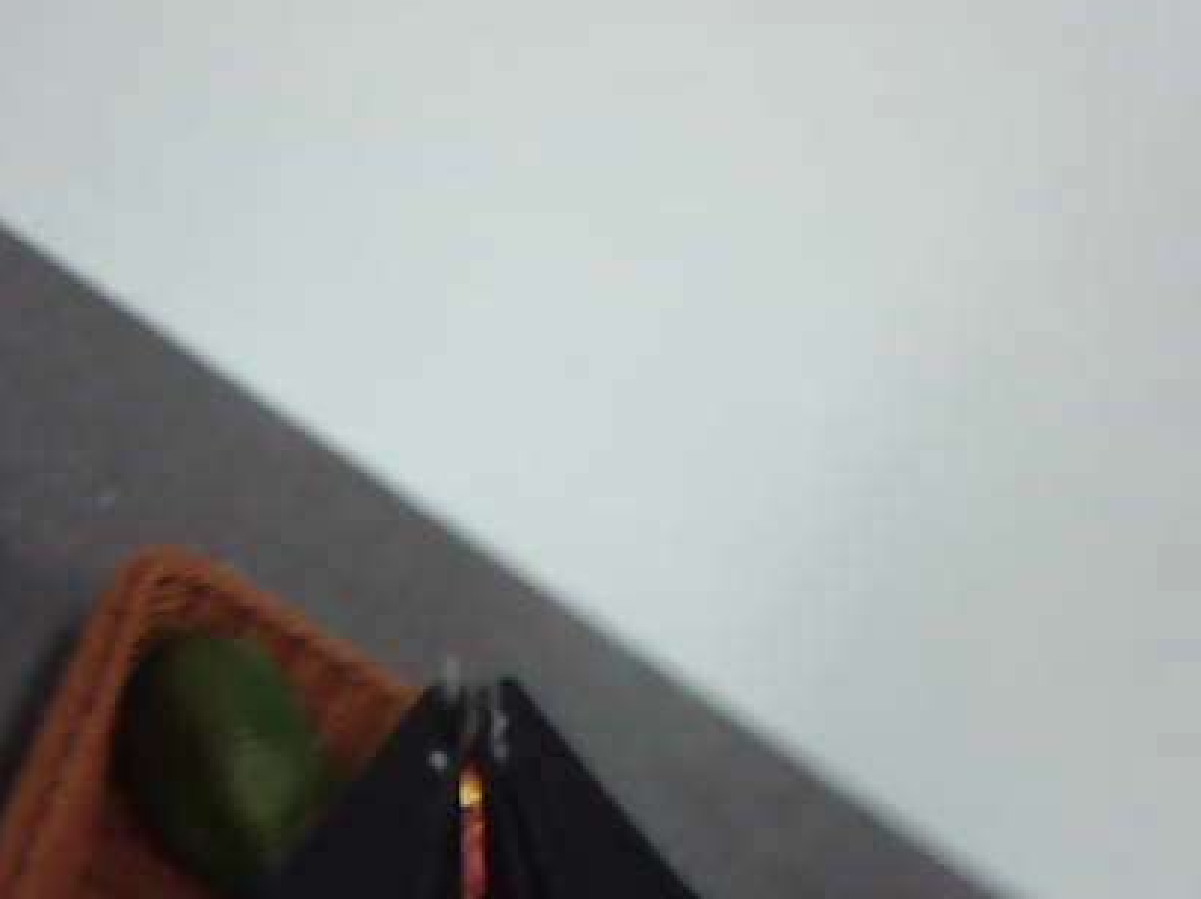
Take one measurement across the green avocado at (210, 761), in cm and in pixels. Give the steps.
Real size ≈ 6.0 cm
Opposite edges: (145, 827), (289, 683)
Size in pixels = sqrt((289 - 145)^2 + (827 - 683)^2) = 204 px
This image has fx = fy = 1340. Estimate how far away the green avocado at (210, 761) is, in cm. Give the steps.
Depth = focal length * real size / size in pixels = 1340 * 6.0 / 204 = 39.4 cm
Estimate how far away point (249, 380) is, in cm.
76.8
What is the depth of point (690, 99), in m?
0.712
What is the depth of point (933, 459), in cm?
80.3
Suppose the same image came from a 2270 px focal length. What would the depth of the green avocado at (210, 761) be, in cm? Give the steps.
Depth = focal length * real size / size in pixels = 2270 * 6.0 / 204 = 66.8 cm
